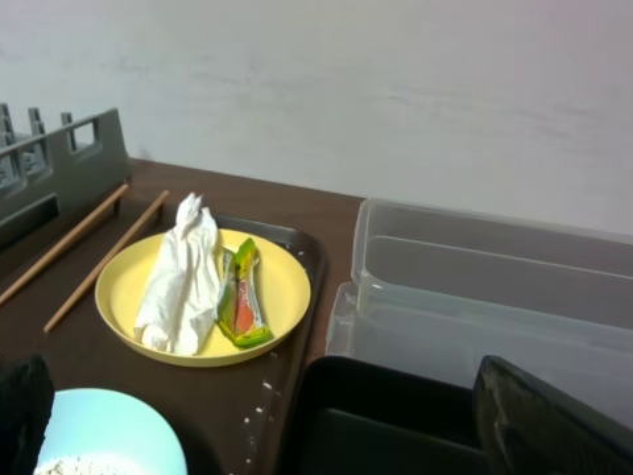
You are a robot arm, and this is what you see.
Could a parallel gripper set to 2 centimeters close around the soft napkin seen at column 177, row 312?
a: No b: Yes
a

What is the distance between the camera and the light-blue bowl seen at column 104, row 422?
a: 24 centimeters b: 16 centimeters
a

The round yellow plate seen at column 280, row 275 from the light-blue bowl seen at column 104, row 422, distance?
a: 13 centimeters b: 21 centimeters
b

